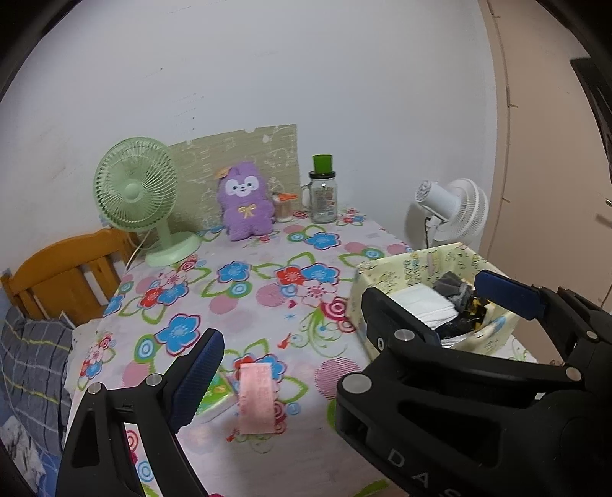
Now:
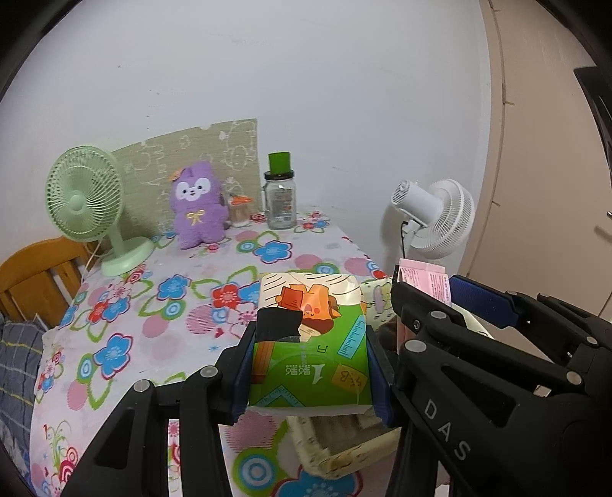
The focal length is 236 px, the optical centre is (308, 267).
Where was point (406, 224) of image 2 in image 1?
[428, 219]
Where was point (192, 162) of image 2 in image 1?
[237, 162]
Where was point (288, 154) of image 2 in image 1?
[330, 156]
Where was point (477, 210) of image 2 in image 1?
[489, 207]
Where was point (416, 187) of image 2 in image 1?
[437, 187]
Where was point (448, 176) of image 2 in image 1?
[463, 175]
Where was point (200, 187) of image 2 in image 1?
[249, 184]
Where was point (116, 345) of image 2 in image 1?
[180, 324]
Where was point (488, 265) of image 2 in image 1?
[502, 258]
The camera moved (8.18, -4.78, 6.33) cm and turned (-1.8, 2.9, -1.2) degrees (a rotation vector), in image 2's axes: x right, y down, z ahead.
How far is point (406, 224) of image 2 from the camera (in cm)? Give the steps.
Same point in image 1: (428, 219)
Lens distortion: too large to triangulate
Depth by eye ≈ 72.0 cm
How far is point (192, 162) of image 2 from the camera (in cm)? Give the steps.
Same point in image 1: (237, 162)
Lens distortion: too large to triangulate
Depth by eye ≈ 54.0 cm
